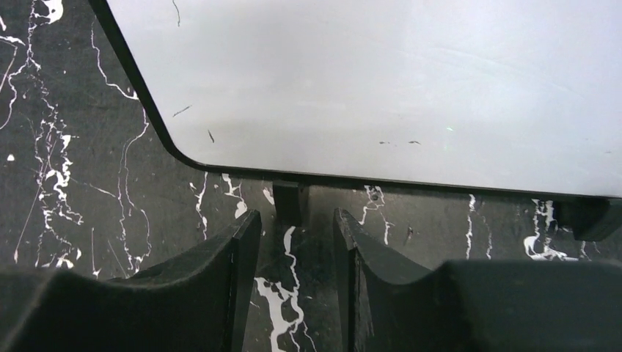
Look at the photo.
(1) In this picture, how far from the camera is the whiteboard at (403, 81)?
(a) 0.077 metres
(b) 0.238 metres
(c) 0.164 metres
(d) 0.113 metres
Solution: d
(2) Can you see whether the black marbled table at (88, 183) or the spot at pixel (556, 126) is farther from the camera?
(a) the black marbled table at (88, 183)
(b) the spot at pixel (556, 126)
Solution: a
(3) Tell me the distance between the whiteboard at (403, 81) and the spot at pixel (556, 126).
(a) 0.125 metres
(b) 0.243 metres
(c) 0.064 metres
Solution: c
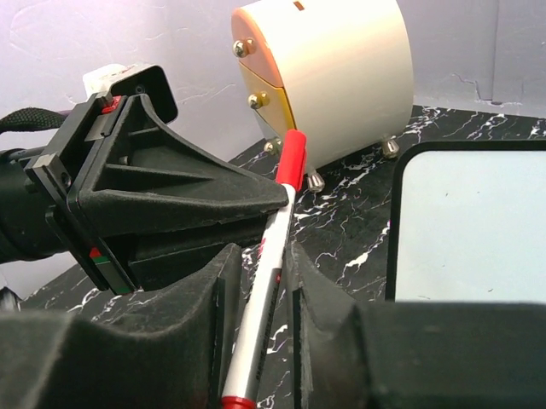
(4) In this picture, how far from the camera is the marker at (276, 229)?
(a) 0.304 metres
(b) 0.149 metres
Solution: b
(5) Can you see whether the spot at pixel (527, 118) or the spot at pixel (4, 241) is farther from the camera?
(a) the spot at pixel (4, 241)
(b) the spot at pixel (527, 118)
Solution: b
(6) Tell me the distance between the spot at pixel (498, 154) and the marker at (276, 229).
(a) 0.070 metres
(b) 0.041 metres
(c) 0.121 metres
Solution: c
